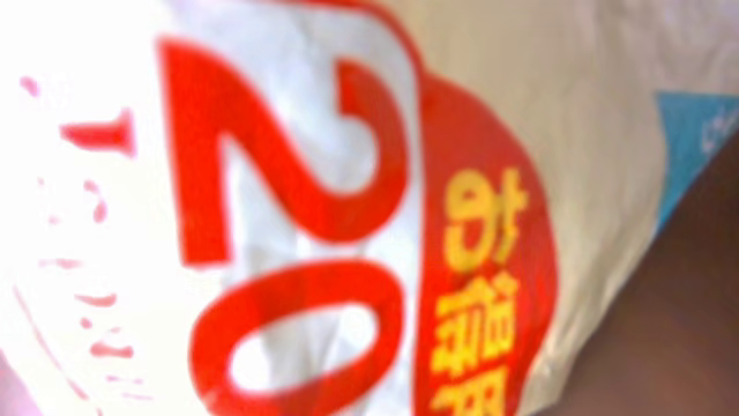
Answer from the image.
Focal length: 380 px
Q1. Compute the depth of pixel column 719, row 141 in camera coordinates. Measure in mm.
A1. approx. 150 mm

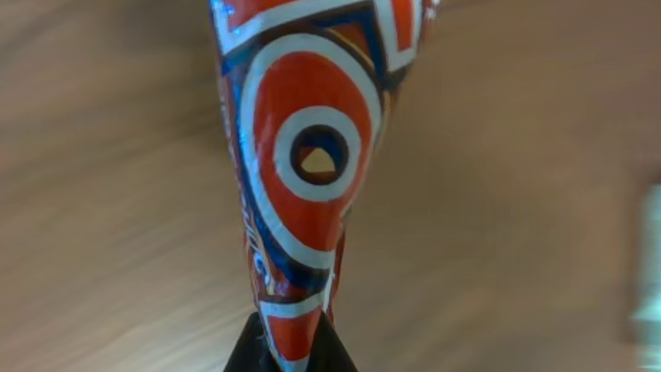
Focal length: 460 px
Q2. Compute the depth of pixel column 564, row 327 in camera coordinates. Measure in mm.
A2. approx. 311 mm

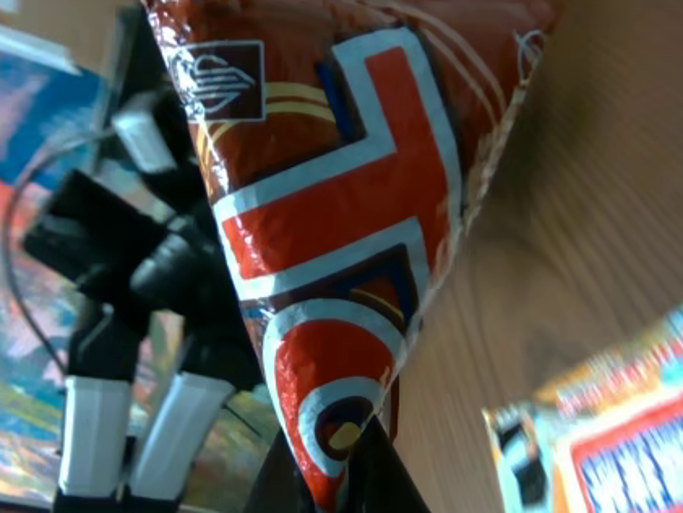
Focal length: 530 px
Q3. Compute the depth of pixel column 644, row 122 in camera coordinates. Measure in mm.
A3. approx. 283 mm

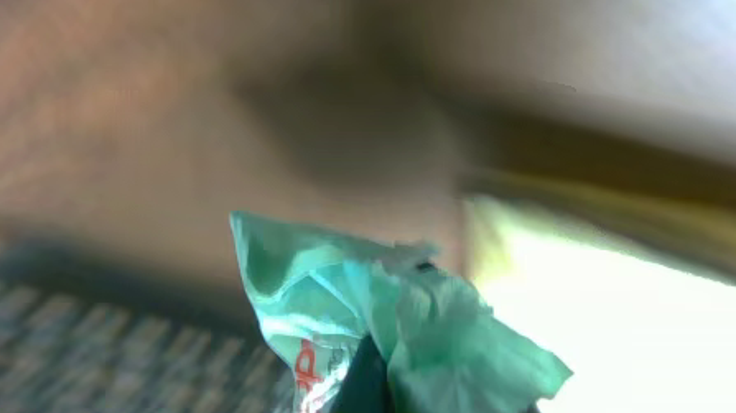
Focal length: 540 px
Q4. Compute the depth of pixel column 22, row 244 in camera coordinates. Measure in mm.
A4. approx. 438 mm

